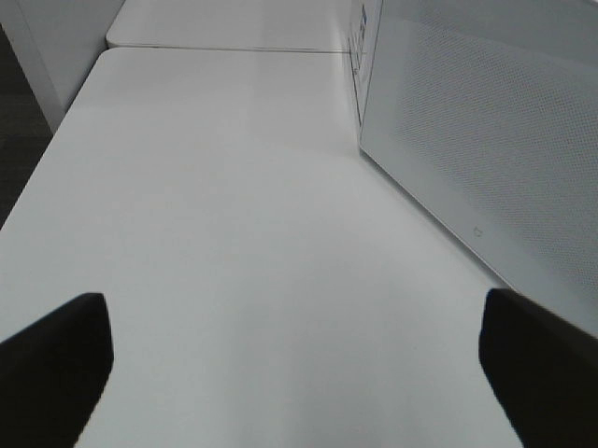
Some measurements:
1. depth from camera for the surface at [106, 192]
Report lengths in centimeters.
48.5 cm
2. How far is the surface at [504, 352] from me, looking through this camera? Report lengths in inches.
4.4 in
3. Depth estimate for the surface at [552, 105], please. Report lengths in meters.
0.307 m
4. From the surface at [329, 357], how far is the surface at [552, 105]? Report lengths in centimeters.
24.1 cm
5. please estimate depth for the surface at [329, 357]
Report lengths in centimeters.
36.4 cm
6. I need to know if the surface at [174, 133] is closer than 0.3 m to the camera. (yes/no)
no
